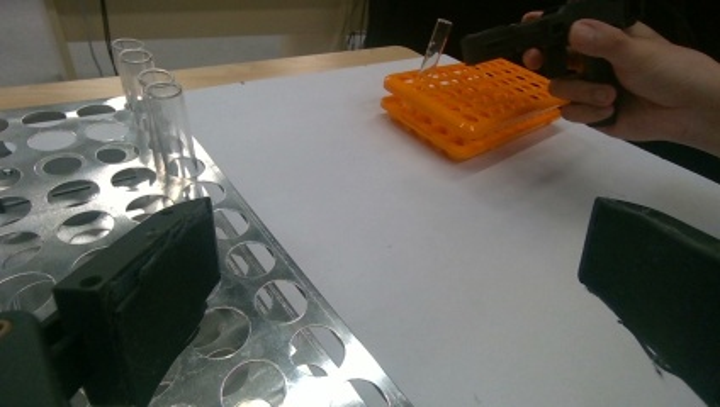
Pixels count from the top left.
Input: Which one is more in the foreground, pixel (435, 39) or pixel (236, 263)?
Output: pixel (236, 263)
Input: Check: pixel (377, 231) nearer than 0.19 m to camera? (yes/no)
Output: No.
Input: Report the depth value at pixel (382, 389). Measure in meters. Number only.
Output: 0.120
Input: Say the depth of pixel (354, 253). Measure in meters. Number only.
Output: 0.258
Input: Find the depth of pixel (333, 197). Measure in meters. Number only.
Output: 0.301
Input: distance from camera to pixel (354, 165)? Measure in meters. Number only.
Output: 0.341
